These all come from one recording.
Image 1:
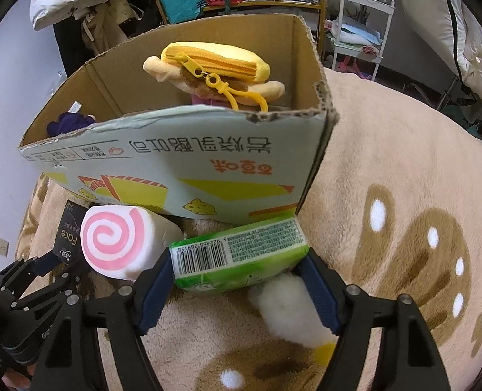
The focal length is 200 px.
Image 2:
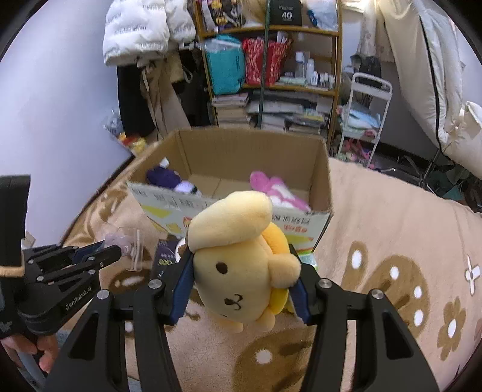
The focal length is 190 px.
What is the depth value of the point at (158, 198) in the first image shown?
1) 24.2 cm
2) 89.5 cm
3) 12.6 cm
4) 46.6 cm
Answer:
3
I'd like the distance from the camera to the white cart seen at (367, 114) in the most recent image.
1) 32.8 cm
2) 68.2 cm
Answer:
2
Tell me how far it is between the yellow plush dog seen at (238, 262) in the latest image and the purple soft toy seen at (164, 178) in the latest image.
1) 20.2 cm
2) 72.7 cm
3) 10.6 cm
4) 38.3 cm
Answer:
1
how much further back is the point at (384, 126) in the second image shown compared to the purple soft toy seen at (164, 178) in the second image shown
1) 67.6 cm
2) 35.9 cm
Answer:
1
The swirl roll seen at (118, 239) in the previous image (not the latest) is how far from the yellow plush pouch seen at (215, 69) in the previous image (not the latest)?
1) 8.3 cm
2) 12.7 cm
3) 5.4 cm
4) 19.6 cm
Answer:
2
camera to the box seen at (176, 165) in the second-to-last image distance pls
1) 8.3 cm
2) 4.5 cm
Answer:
1
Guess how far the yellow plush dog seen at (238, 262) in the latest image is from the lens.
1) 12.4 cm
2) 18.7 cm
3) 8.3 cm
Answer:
3
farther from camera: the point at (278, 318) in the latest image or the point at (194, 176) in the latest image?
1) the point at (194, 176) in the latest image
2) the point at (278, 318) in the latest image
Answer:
1
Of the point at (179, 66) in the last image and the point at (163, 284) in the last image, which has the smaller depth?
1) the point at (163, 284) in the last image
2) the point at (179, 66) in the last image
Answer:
1
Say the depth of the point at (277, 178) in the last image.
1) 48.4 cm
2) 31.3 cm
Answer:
2
